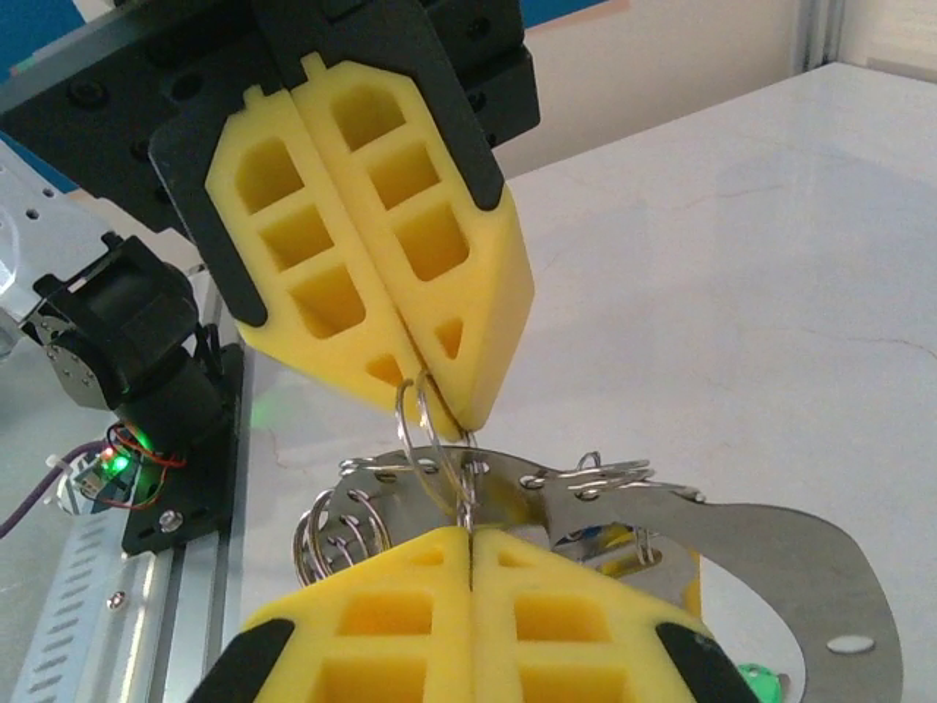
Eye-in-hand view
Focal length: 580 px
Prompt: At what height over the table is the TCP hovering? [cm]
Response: 18.2

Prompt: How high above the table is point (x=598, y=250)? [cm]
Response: 0.0

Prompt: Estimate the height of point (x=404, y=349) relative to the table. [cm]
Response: 21.1

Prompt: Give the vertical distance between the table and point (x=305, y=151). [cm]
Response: 23.9

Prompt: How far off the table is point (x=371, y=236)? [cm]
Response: 22.6

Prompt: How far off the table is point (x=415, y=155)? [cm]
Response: 23.3

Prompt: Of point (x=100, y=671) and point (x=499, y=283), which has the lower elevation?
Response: point (x=100, y=671)

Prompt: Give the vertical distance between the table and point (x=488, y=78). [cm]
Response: 22.8

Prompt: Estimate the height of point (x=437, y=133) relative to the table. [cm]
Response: 23.5

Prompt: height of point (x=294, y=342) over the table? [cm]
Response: 21.6

